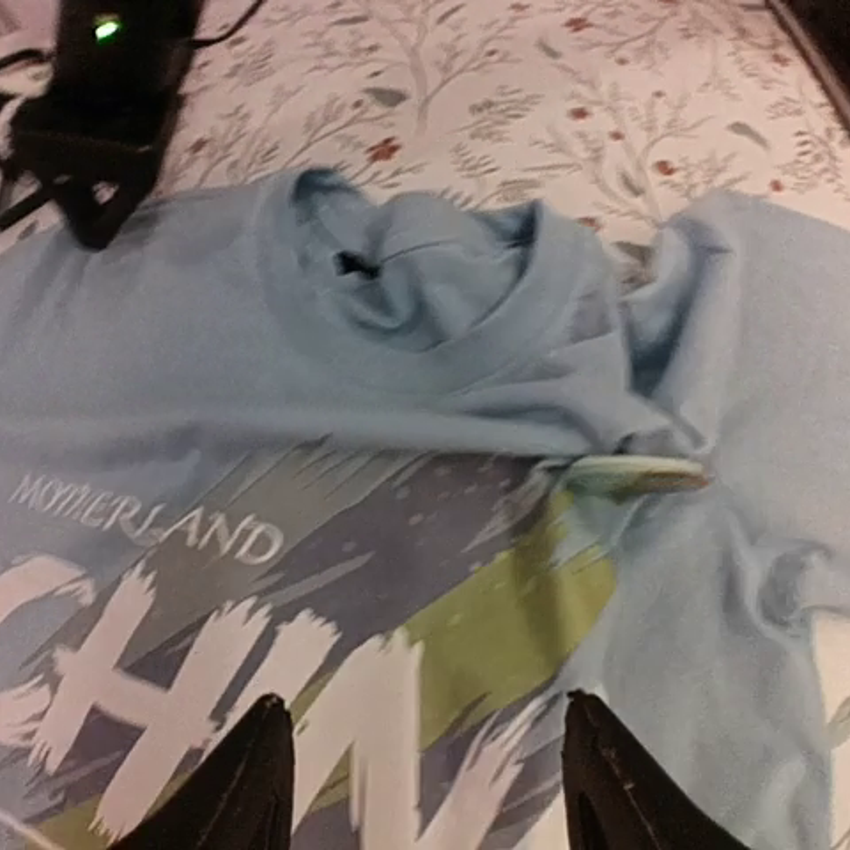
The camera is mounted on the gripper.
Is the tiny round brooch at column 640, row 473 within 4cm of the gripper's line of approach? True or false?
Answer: false
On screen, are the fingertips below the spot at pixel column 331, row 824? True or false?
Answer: false
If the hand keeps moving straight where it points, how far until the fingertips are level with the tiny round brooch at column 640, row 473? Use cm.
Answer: about 9.6cm
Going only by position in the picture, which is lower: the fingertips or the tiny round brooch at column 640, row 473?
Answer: the fingertips
